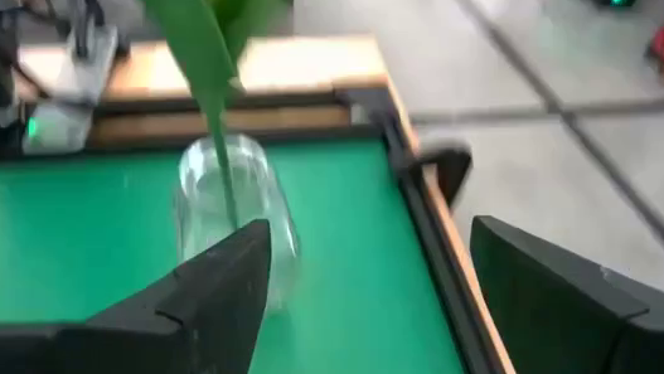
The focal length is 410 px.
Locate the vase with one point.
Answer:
(233,218)

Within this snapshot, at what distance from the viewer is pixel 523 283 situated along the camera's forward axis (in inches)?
3.19

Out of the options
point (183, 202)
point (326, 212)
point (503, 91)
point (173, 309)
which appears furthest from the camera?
point (503, 91)

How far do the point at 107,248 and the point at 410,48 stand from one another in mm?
2104

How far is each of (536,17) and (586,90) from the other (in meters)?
0.76

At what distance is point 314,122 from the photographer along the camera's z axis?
421 millimetres

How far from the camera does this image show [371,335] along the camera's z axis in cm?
29.0

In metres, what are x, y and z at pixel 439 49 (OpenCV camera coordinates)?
(0.579, -0.745, 2.190)

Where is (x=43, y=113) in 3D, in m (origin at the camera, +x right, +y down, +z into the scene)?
(-0.268, -0.068, 0.370)

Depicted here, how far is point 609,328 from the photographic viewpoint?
6.1 centimetres

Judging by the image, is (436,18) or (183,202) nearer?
(183,202)

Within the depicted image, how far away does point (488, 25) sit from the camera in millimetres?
2395

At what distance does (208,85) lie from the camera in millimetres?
129

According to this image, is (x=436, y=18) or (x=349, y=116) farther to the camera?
(x=436, y=18)

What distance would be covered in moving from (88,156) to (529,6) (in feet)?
9.59

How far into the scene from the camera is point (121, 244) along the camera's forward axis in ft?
1.05

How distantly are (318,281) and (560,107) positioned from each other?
1989 millimetres

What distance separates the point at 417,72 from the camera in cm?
203.1
